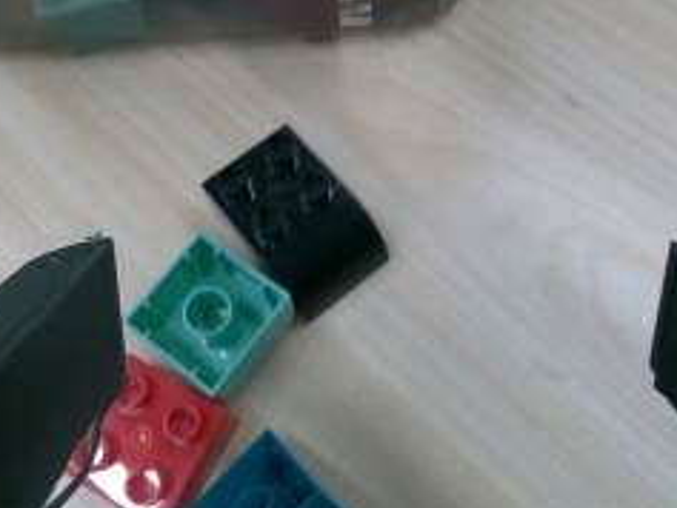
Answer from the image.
### how far away is the black brick at (x=298, y=218) from the camera in this shot
Roughly is fine. Spell it out.
Seventeen centimetres.

### Report the depth value at the spot at pixel (x=638, y=289). Roughly is fine. Spell it out.
Eighteen centimetres.

### Let me know the depth of the spot at pixel (x=404, y=135). Roughly is fine. Spell it out.
Twenty centimetres.

### How far back from the lens is the spot at pixel (x=569, y=206)? Roughly is fine. Spell it out.
Nineteen centimetres.

### For this image, is the camera closer to the spot at pixel (x=132, y=366) or not, when compared with the spot at pixel (x=661, y=115)? Yes or no?
Yes.

### Depth estimate for the spot at pixel (x=149, y=269), please. Roughly is fine. Spell it out.
Nineteen centimetres.

